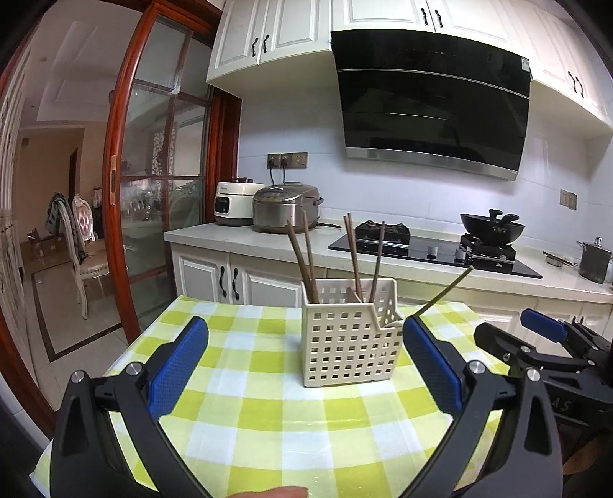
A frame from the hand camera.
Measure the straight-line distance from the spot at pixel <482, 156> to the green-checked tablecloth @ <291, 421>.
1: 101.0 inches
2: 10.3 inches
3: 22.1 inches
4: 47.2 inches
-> 4
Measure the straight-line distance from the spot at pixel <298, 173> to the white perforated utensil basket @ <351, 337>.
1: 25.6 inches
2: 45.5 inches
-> 2
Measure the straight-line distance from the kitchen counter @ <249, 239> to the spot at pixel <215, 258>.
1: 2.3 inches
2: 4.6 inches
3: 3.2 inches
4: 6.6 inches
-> 4
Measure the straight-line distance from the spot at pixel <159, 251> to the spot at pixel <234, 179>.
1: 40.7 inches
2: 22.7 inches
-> 2
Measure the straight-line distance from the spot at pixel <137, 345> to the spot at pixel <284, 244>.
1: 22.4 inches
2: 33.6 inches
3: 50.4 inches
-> 1
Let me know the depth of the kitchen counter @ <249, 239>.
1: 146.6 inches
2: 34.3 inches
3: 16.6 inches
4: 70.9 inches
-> 2
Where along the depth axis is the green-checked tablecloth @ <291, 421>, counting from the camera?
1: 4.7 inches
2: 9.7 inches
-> 2
